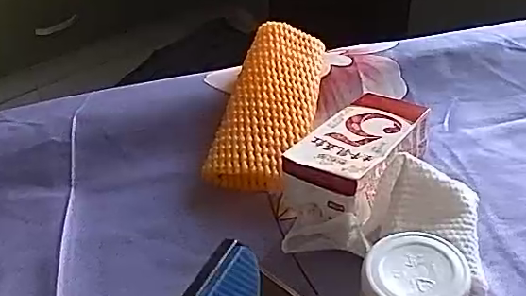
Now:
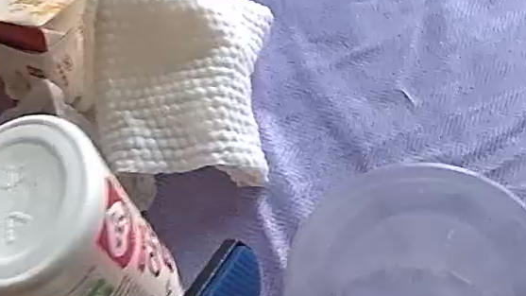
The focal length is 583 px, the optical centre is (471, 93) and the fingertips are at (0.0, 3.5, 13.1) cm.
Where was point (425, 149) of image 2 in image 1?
out of view
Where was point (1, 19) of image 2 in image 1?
[315, 167]
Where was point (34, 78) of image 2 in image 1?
[333, 210]
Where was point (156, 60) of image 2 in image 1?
[428, 214]
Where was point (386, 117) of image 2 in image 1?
out of view
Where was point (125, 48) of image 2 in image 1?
[411, 204]
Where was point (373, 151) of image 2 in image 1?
out of view
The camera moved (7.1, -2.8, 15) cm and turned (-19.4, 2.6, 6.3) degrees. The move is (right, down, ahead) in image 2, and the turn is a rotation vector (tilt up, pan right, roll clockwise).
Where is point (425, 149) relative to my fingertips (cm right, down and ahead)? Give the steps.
Same point in image 1: out of view, so can't triangulate
Depth ≈ 21.4 cm
Right of the camera = (x - centre x) * depth / focal length = (425 - 471) * 21.4 / 583 = -1.7 cm
Down from the camera = (y - centre y) * depth / focal length = (149 - 93) * 21.4 / 583 = 2.1 cm
Offset = (right, down, depth) - fingertips = (-1.7, 2.1, 21.4) - (0.0, 3.5, 13.1) = (-1.7, -1.4, 8.3) cm
Between the fingers? no
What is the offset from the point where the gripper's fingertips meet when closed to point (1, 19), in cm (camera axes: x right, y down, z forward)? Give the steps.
Same point in image 1: (315, 167)
Lens distortion: too large to triangulate
Depth ≈ 16.3 cm
Right of the camera ≈ -17.5 cm
Down from the camera ≈ -2.8 cm
Offset = (right, down, depth) - fingertips = (-17.5, -2.8, 16.3) - (0.0, 3.5, 13.1) = (-17.5, -6.3, 3.2) cm
Between the fingers? no
